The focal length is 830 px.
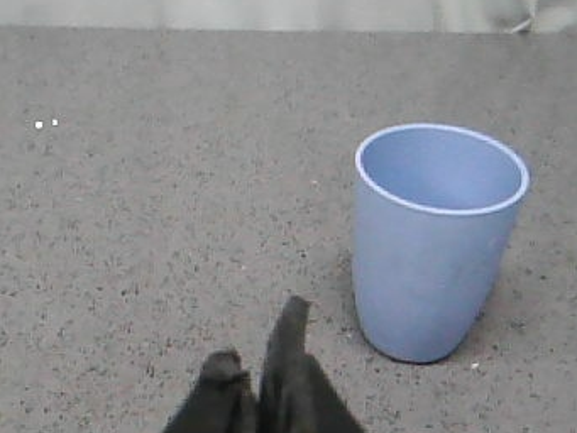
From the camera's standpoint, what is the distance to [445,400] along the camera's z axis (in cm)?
40.8

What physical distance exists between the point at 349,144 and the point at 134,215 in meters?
0.17

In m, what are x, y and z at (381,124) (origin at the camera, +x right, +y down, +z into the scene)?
(0.071, -0.070, 0.633)

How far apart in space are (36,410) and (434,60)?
0.48 meters

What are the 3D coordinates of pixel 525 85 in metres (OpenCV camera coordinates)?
(0.197, -0.109, 0.698)

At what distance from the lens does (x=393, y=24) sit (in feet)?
2.56

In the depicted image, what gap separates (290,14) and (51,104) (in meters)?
0.25

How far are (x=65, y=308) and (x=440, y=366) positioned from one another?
202 mm

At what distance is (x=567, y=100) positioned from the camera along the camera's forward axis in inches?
26.72

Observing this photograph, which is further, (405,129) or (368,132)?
(368,132)

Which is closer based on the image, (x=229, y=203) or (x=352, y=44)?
(x=229, y=203)

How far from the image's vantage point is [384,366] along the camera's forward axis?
16.76 inches

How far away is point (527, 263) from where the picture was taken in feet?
1.64

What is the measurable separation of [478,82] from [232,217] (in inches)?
11.23

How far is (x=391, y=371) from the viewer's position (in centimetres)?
42.2

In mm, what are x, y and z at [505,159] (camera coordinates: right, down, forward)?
(103, -27, 398)

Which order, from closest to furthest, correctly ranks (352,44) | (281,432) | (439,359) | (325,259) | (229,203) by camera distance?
1. (281,432)
2. (439,359)
3. (325,259)
4. (229,203)
5. (352,44)

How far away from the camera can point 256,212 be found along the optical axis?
53.1 cm

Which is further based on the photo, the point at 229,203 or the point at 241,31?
the point at 241,31

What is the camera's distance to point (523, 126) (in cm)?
64.1

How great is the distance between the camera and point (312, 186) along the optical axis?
1.829 ft

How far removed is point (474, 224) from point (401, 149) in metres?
0.07

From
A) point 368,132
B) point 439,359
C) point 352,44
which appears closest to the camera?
point 439,359
